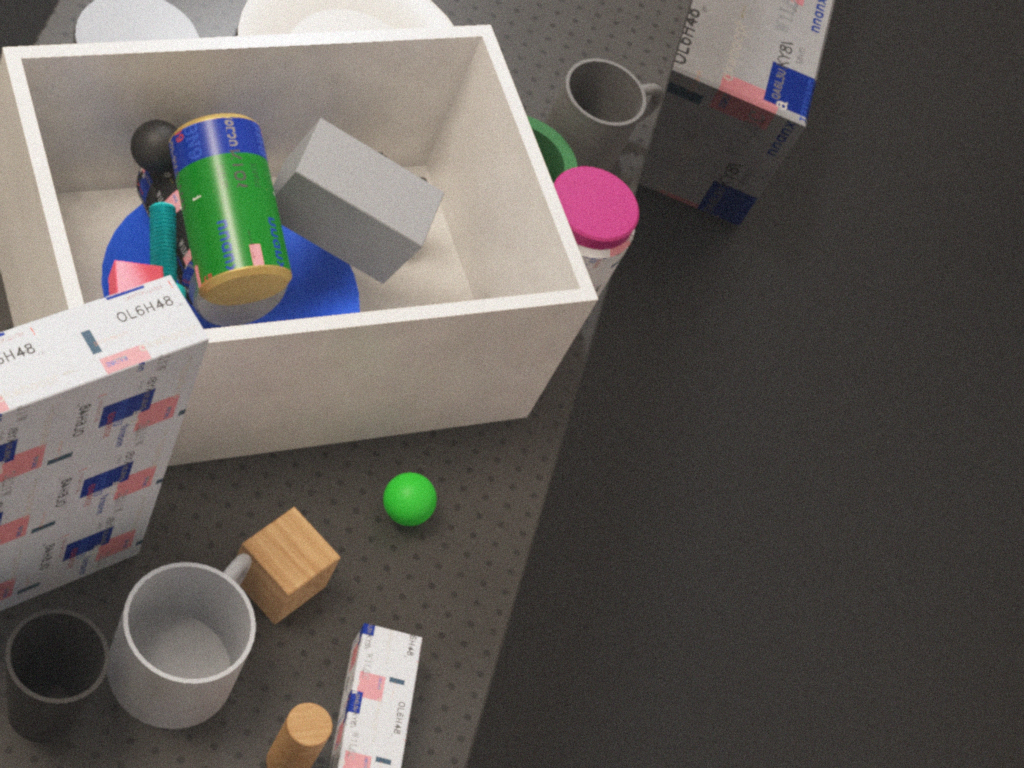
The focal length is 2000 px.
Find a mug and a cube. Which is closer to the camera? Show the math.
Mug: at (604, 102), depth ≈ 176.3 cm
Cube: at (286, 565), depth ≈ 140.6 cm
Compare the depths: 140.6 < 176.3
Answer: cube
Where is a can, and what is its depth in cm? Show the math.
Location: (229, 209)
Edge pixels: (210, 115), (249, 302)
Apparent size = √((249 - 210)² + (302 - 115)²) = 191 px
Real size ≈ 13.3 cm
Depth = focal length × real size / apparent size = 2000 × 13.3 / 191 = 139.3 cm
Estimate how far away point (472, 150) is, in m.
1.608
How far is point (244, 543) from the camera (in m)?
1.405
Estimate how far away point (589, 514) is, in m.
2.326
